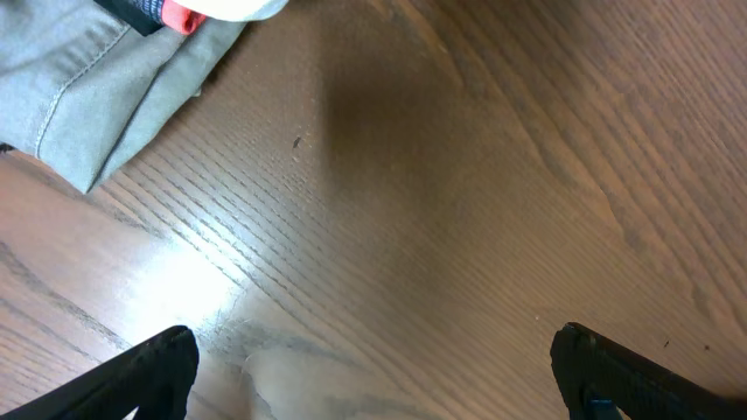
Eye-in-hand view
Sideways distance, fingertips to the cloth at (x=97, y=81)?
A. 119 mm to the left B. 119 mm to the right
A

What advance is still needed to bring the fingertips level with the cloth at (x=97, y=81)?
A. 47 mm B. 97 mm
B

wrist view, how much up or down to line the jaws with the cloth at (x=97, y=81)?
A. 52 mm down B. 52 mm up
B

